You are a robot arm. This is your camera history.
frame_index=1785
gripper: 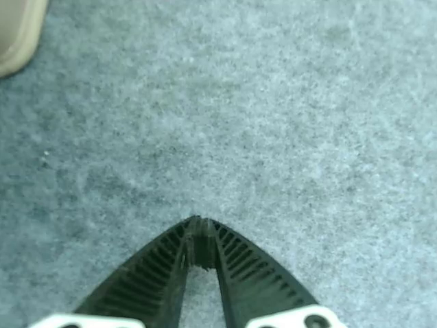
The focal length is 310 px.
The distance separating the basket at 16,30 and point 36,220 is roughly 2.9 inches.
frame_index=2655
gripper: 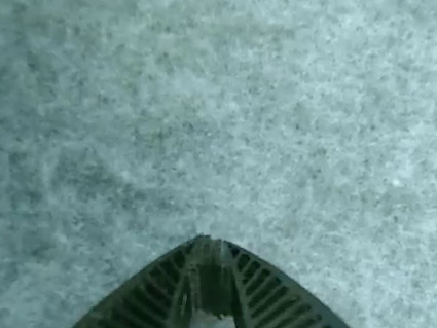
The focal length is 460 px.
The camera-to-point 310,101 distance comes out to 5.1 inches.
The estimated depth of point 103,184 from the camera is 4.9 inches.
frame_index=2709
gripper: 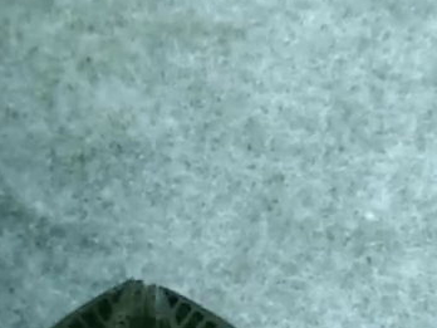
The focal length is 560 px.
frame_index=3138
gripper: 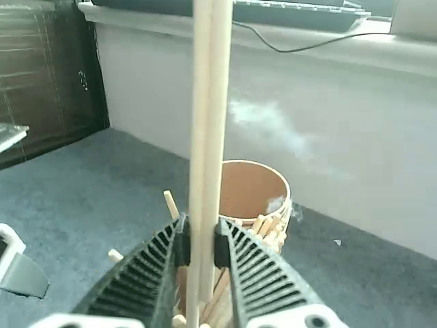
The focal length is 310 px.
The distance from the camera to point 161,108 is 24.6 inches.
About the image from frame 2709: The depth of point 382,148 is 5.4 inches.
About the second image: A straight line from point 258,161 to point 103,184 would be 1.7 inches long.
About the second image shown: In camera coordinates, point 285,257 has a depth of 5.1 inches.
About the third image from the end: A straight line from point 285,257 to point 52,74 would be 3.1 inches long.
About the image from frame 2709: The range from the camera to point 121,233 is 4.9 inches.
